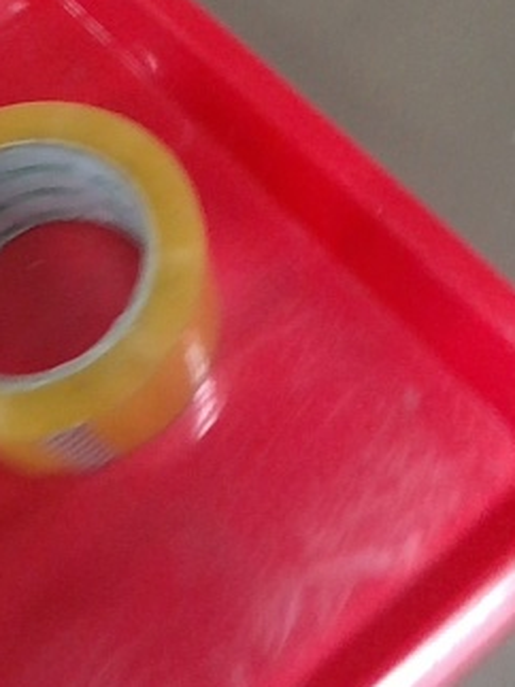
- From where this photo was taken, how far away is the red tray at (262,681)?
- around 9.7in
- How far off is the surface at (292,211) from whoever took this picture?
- around 11.7in
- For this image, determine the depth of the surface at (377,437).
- around 10.7in
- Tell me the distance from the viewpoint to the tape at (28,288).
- around 11.7in
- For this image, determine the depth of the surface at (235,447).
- around 10.7in
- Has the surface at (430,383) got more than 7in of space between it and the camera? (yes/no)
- yes
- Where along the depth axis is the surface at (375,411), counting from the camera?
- around 10.8in
